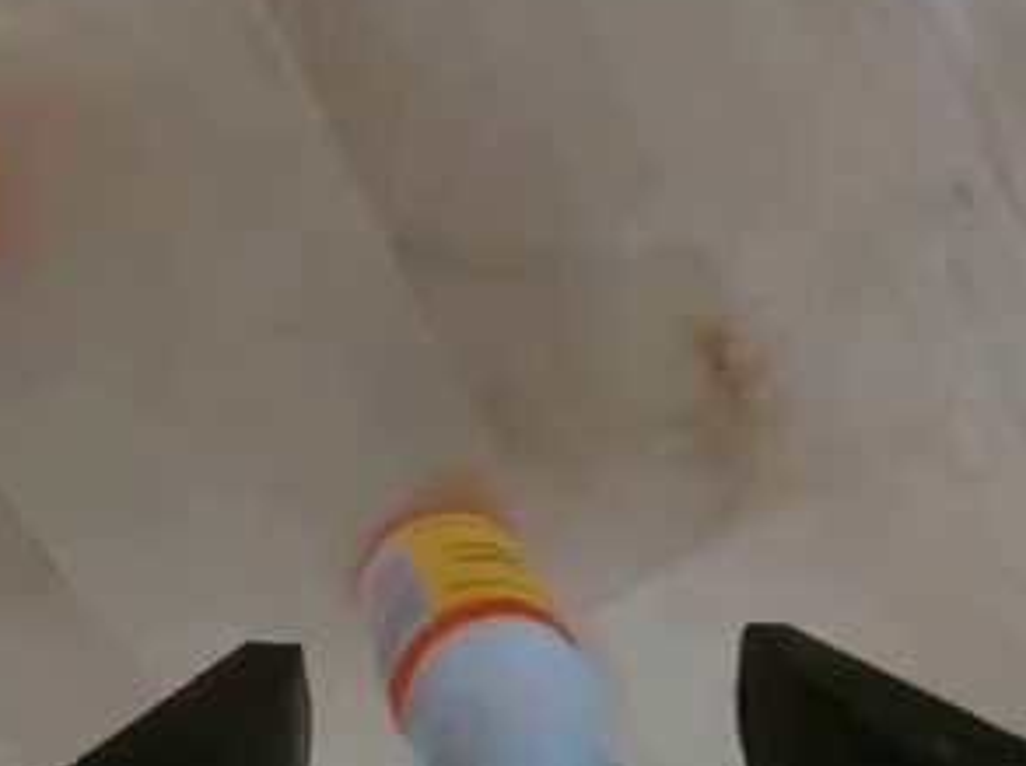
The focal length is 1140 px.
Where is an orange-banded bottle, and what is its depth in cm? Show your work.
Position in the image: (495, 690)
Edge pixels: (418, 751), (584, 660)
Size in the image = √((584 - 418)² + (751 - 660)²) = 189 px
Real size ≈ 1.7 cm
Depth = focal length × real size / size in the image = 1140 × 1.7 / 189 = 10.3 cm
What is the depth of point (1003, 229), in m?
0.12
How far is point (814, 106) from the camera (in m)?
0.11
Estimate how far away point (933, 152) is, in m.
0.12
